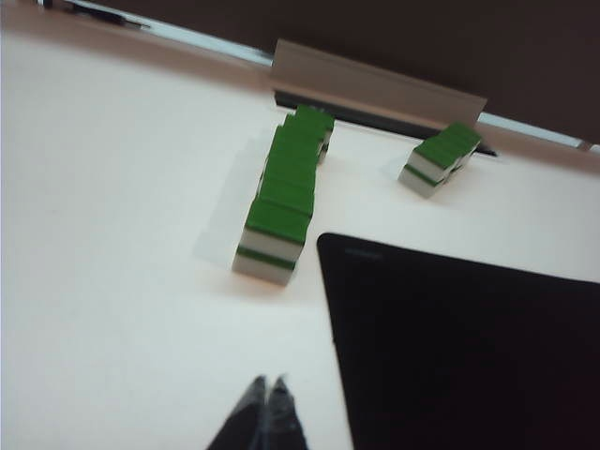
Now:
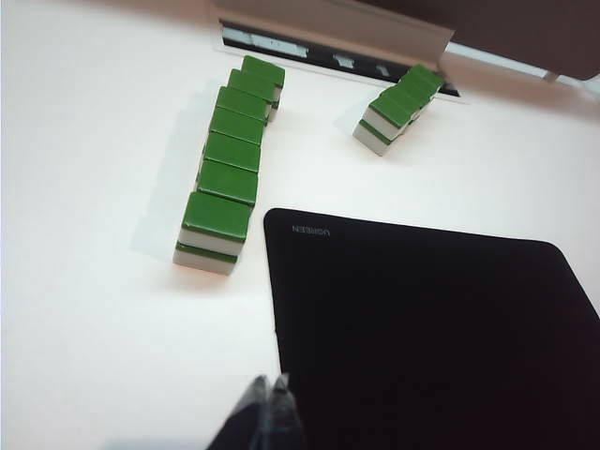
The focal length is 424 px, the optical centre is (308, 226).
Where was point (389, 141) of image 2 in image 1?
[435, 183]
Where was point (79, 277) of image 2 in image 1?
[144, 275]
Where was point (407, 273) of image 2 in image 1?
[466, 301]
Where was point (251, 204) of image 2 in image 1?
[308, 215]
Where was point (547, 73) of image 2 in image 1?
[580, 143]
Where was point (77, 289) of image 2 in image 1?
[142, 284]
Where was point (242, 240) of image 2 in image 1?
[301, 243]
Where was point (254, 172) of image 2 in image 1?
[310, 189]
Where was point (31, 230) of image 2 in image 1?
[103, 232]
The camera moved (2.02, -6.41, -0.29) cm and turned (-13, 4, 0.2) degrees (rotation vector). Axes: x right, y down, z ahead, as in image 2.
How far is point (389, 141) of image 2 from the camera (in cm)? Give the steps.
In image 1: (435, 183)
Lens distortion: small
Without the rotation = (435, 183) rotated by (13, -4, -0.2) degrees = (408, 83)
Disparity in y = 83 - 141 = -58 px
Pixels from centre = 83 - 226 = -143 px
Depth = (focal length * move down - pixels from centre * move ahead) / disparity = (424 * (-6.41) - (-143) * (-0.29)) / (-58) = (-2717.84 - 41.47) / (-58) = -2759.31 / (-58) = 47.6 cm
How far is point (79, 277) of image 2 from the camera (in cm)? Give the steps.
In image 1: (144, 275)
Lens distortion: small
Without the rotation = (144, 275) rotated by (13, -4, -0.2) degrees = (109, 179)
Disparity in y = 179 - 277 = -98 px
Pixels from centre = 179 - 226 = -47 px
Depth = (focal length * move down - pixels from centre * move ahead) / disparity = (424 * (-6.41) - (-47) * (-0.29)) / (-98) = (-2717.84 - 13.63) / (-98) = -2731.47 / (-98) = 27.9 cm
